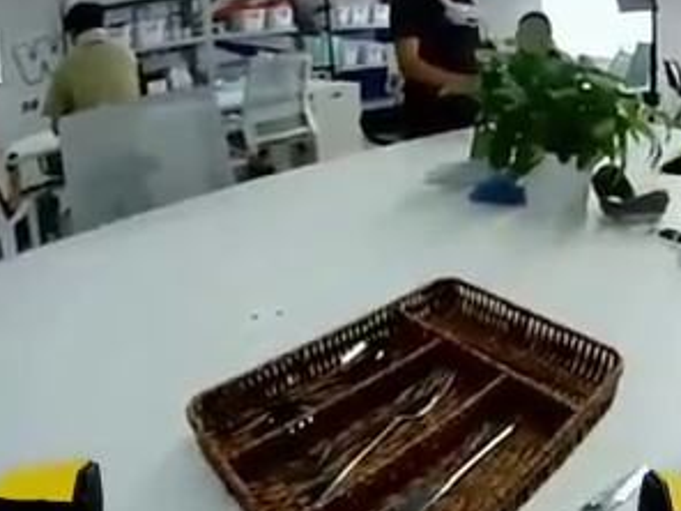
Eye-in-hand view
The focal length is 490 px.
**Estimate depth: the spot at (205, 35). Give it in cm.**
440 cm.

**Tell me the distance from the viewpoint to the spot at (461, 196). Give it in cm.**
99 cm.

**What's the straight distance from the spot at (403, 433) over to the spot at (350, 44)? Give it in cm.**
536 cm.

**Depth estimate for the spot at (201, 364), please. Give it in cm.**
56 cm.

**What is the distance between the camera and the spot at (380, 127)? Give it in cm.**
184 cm.

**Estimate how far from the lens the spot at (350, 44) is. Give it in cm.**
514 cm.

